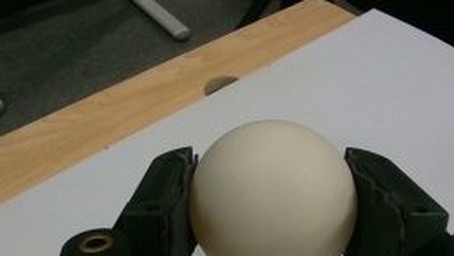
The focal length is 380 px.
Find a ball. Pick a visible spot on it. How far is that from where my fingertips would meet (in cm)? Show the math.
Where the fingertips would meet: pixel (267, 189), depth ≈ 11.2 cm
Ball: pixel (272, 193), depth ≈ 8.3 cm
Forward = object depth - fingertip depth = 8.3 - 11.2 = -2.9 cm
Right of the fingertips ≈ -0.2 cm
Down from the fingertips ≈ -0.1 cm
Total distance = √(forward² + right² + down²) = √((-2.9)² + (-0.2)² + (-0.1)²) = 2.9 cm
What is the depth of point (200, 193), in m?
0.090
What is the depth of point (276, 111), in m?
0.372
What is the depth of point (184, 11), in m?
1.650
